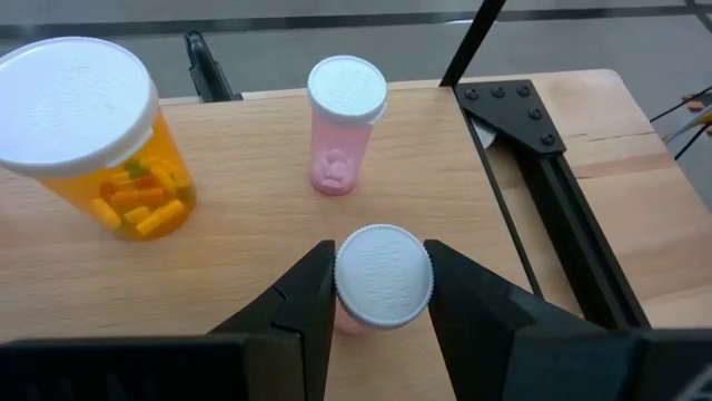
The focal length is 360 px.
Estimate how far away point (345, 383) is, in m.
0.14
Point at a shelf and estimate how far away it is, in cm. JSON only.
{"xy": [256, 256], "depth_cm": 15.3}
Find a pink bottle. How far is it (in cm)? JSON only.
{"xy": [342, 127], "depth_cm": 12.0}
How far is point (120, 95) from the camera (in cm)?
10.1
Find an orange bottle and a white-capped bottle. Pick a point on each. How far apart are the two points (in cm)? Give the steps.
Orange bottle: pixel (96, 140), depth: about 9.4 cm
White-capped bottle: pixel (383, 277), depth: about 9.4 cm
Offset across the image: about 8.3 cm
Depth offset = 9.4 - 9.4 = 0.0 cm
Distance = sqrt(offset across the image^2 + depth offset^2) = sqrt(8.3^2 + 0.0^2) = 8.3 cm
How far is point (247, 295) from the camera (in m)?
0.15
